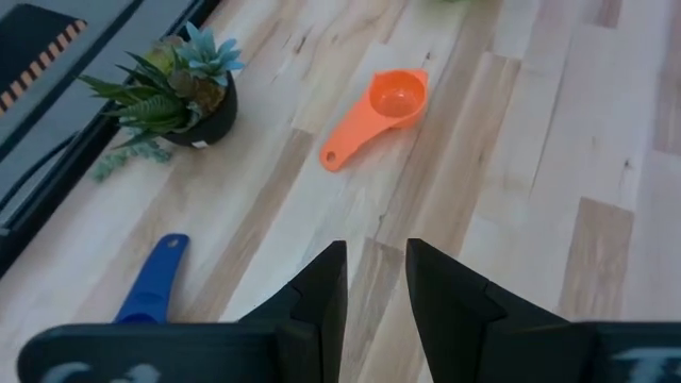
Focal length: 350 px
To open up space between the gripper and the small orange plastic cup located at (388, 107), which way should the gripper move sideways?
left
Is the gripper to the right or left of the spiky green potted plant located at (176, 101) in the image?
right
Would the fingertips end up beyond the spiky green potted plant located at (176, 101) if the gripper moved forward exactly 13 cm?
no
